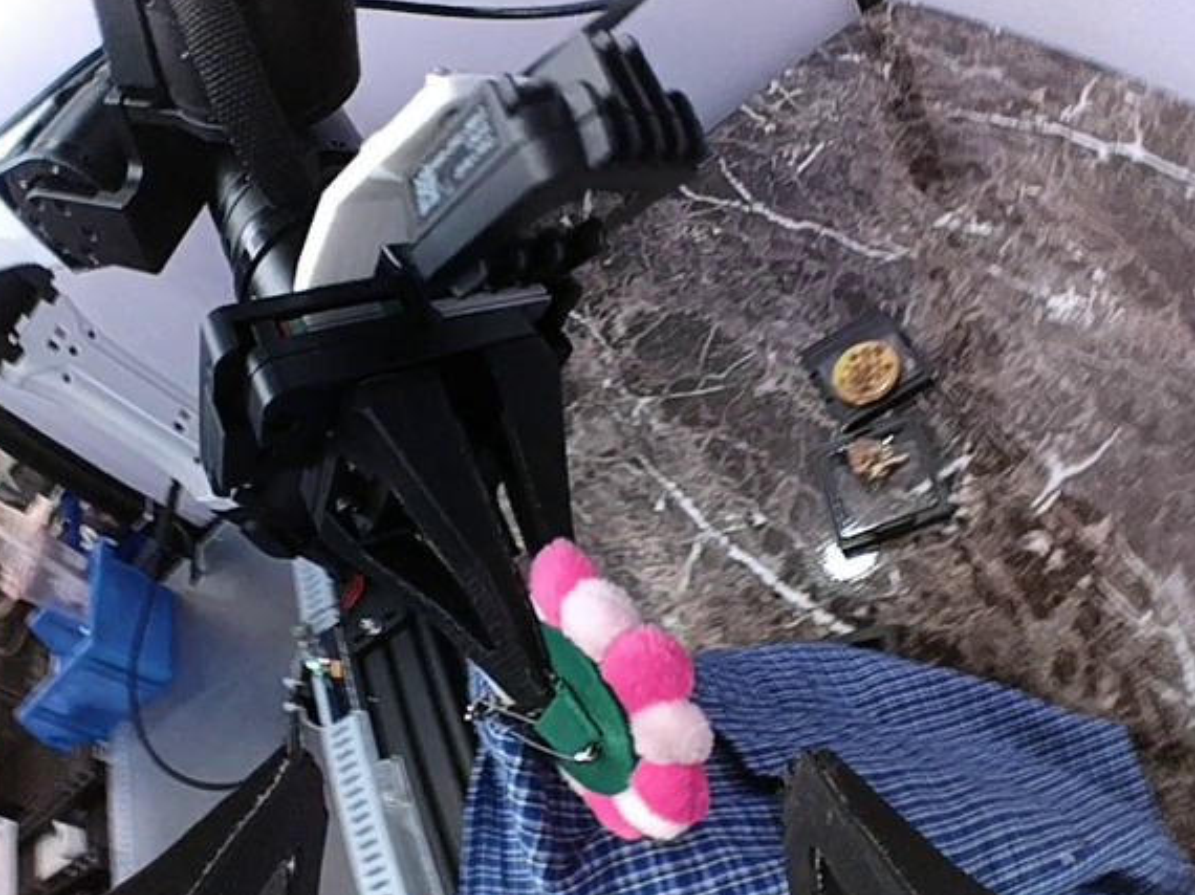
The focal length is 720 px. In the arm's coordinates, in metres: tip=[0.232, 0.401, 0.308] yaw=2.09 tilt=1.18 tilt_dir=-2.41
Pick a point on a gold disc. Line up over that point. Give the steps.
Gold disc: at (864, 376)
Where the gripper would land: (667, 819)
Gap right in the image ~ 0.073 m
Gap up in the image ~ 0.266 m
Image right, in the arm's axes = (cos(yaw), sin(yaw)) = (cos(2.09), sin(2.09)) = (-0.496, 0.868)
Image up, in the arm's axes = (-sin(yaw), cos(yaw)) = (-0.868, -0.496)
Move = gap right * image right + gap up * image up = 0.073 * (-0.496, 0.868) + 0.266 * (-0.868, -0.496) = (-0.267, -0.069) m
New position = tip + move = (0.232, 0.401) + (-0.267, -0.069) = (-0.035, 0.332) m
Distance to move = sqrt((-0.267)**2 + (-0.069)**2) = 0.276 m
Lined up already (within 0.02 m)? 0.276 >= 0.02, so no
